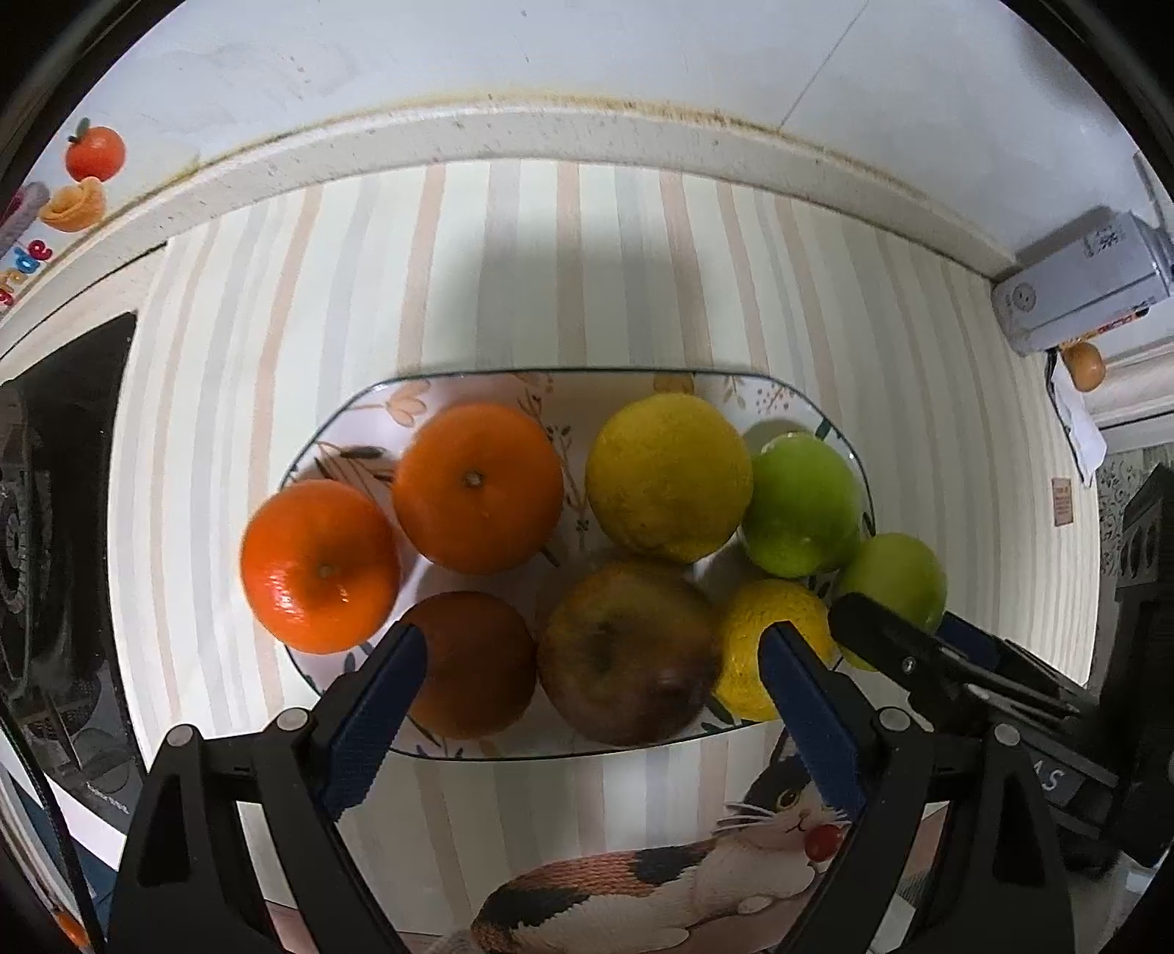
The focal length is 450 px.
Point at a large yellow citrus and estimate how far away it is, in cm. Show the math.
Position in the image: (668, 475)
Edge pixels: (632, 552), (707, 401)
Span in pixels = √((707 - 632)² + (552 - 401)²) = 169 px
True span ≈ 5.8 cm
Depth = focal length · true span / span in pixels = 450 · 5.8 / 169 = 15.4 cm
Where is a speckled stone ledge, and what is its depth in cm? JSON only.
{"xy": [514, 129], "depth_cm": 18.8}
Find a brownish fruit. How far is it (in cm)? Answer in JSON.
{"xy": [626, 650], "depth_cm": 12.7}
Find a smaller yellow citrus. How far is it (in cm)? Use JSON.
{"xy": [742, 652], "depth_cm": 15.1}
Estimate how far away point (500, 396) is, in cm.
17.9
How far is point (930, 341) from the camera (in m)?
0.248
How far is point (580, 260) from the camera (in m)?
0.213
